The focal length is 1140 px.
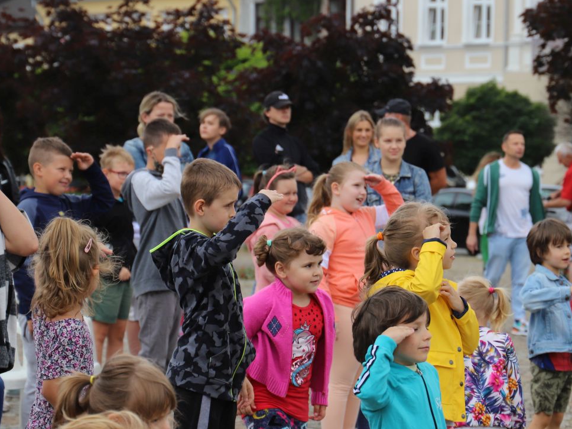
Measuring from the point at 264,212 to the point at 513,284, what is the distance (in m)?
7.39

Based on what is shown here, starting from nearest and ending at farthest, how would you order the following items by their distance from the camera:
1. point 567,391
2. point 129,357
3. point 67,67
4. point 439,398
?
point 129,357
point 439,398
point 567,391
point 67,67

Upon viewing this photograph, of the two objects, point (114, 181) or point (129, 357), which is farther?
point (114, 181)

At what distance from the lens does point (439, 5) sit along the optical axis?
40938mm

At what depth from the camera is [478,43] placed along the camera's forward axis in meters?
39.5

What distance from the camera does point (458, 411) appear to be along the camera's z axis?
5.41m

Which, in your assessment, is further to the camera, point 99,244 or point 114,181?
point 114,181

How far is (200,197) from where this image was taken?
5.19 meters

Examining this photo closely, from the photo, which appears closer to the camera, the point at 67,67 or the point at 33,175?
the point at 33,175

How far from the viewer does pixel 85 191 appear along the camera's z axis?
20155 mm

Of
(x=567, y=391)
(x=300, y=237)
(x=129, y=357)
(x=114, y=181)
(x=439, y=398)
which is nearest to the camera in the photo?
(x=129, y=357)

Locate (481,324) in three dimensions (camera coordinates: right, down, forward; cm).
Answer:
(106, 59, 612)

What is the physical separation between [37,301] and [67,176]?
1.79 metres

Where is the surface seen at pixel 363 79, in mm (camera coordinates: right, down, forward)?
(1156, -2010, 16903)

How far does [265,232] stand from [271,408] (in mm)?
1938

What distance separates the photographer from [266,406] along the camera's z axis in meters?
5.58

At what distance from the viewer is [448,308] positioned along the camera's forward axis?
5.46 meters

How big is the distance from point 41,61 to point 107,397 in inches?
766

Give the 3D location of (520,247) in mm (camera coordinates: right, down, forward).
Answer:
(2454, 344, 11824)

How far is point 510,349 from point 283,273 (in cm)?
123

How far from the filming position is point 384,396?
437 centimetres

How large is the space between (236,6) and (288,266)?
4239 centimetres

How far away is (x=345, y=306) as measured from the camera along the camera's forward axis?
23.6ft
